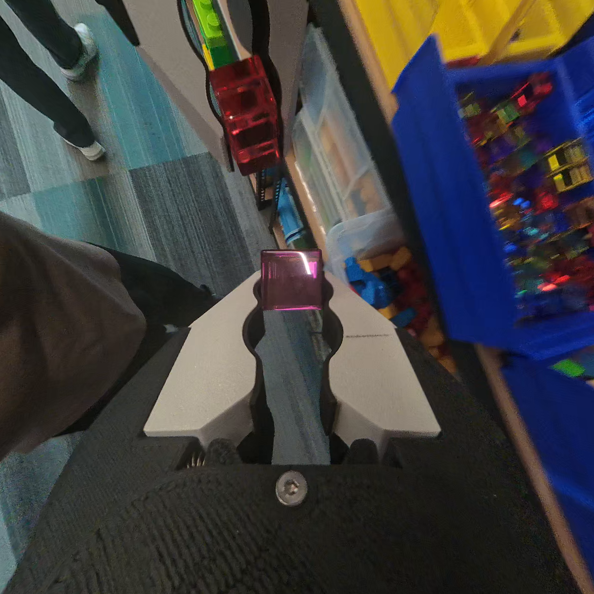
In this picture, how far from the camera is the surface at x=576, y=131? 31.6 cm
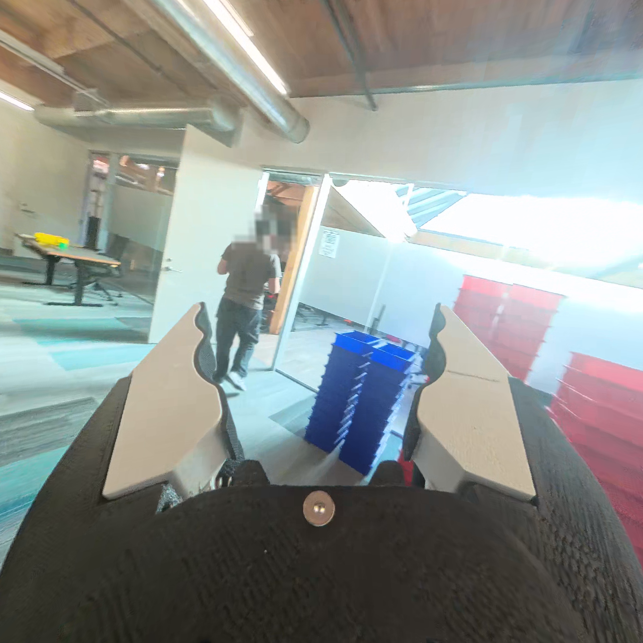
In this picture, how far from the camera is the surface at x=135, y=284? 495.6 cm
